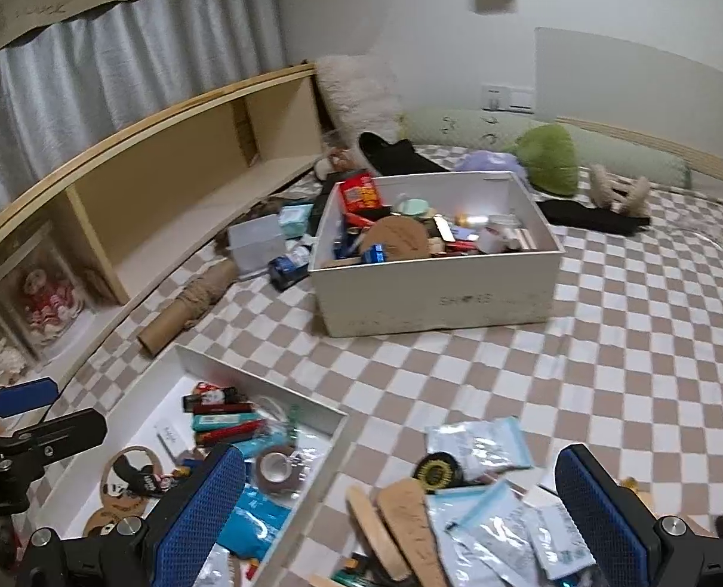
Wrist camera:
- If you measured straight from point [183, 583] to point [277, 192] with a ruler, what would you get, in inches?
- 36.8 inches
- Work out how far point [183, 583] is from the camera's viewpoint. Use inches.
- 2.4 inches
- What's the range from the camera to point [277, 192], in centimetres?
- 91.7 centimetres
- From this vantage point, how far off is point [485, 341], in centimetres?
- 45.2 centimetres
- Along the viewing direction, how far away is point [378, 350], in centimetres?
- 47.3 centimetres
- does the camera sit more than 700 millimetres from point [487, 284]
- no
